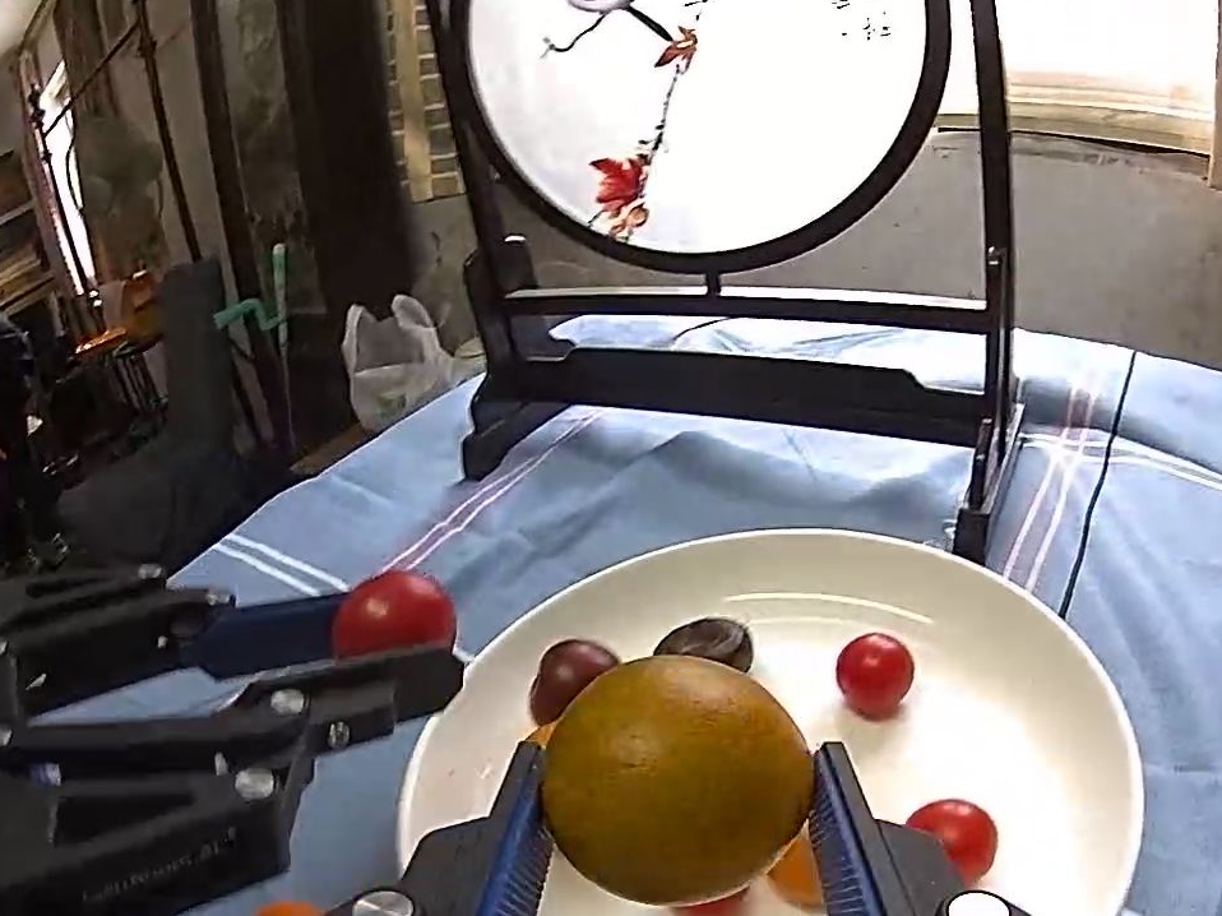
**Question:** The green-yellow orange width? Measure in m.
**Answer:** 0.038

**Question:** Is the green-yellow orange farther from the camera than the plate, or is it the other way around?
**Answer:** plate

